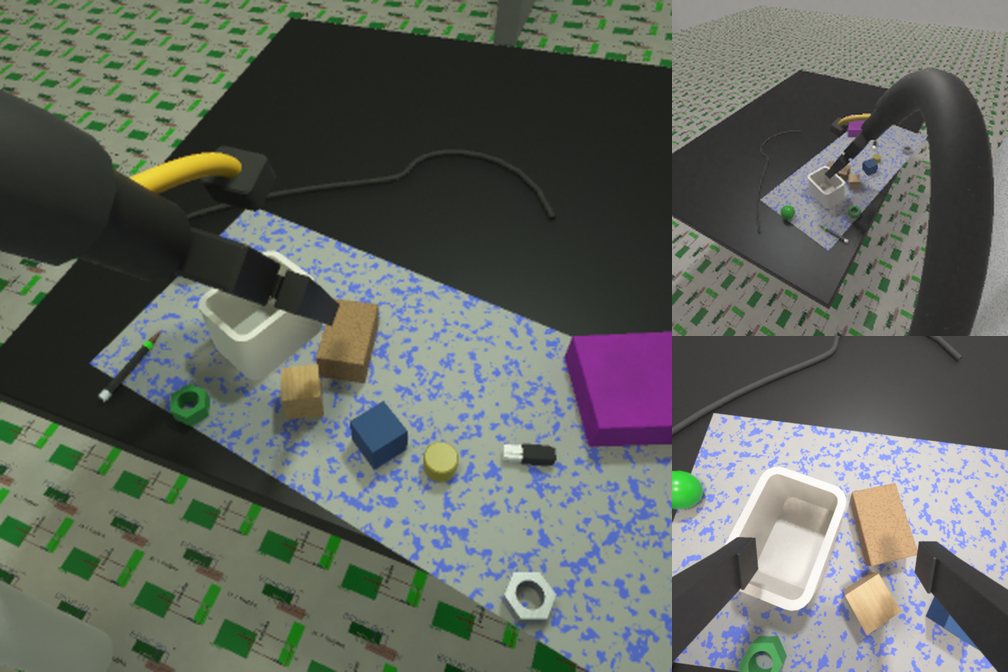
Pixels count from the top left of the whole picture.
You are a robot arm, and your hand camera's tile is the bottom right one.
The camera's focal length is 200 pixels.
nearer to lens (the nut at (768, 646) / the spot at (967, 436)) ... nut at (768, 646)
front-most of the spot at (726, 376), the ball at (685, 490) ... ball at (685, 490)
real distance the cube at (871, 602) to the box at (882, 525) (cm) ... 6.7
camera distance difference the spot at (998, 503) vs the box at (882, 525) (cm) ... 4.6
deeper object, the cube at (871, 602) vs the bin at (790, 534) ... bin
